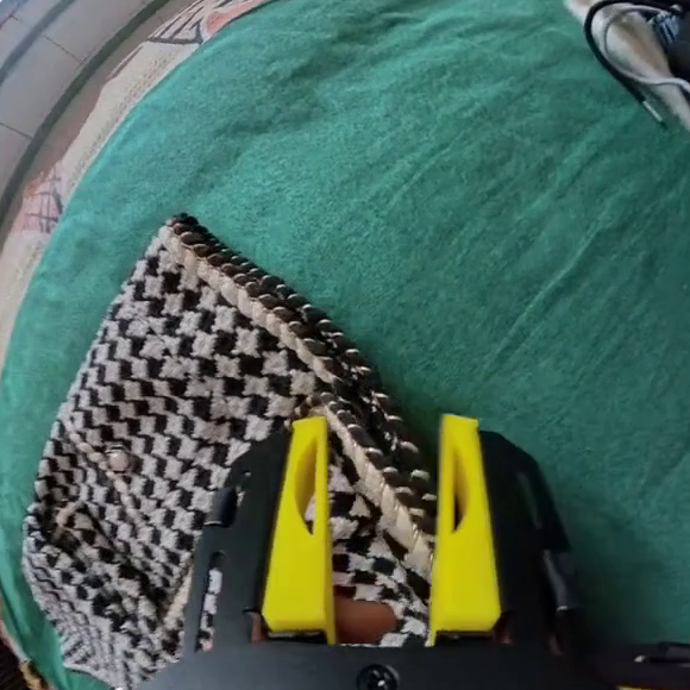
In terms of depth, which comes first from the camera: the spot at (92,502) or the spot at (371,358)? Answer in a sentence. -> In the comparison between the spot at (92,502) and the spot at (371,358), the closer to the camera is the spot at (371,358).
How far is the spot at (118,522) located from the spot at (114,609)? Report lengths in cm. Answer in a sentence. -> Taking depth into account, the spot at (118,522) and the spot at (114,609) are 7.7 centimeters apart.
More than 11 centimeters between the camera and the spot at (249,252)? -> yes
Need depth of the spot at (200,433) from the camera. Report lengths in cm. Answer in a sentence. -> Along the camera's viewing axis, the spot at (200,433) is 19.3 centimeters out.
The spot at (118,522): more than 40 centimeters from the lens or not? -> no
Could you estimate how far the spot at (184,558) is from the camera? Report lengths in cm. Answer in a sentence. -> From where the picture was taken, the spot at (184,558) is about 18.4 centimeters away.
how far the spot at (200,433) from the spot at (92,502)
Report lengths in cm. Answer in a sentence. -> The vector from the spot at (200,433) to the spot at (92,502) has a length of 13.7 centimeters.
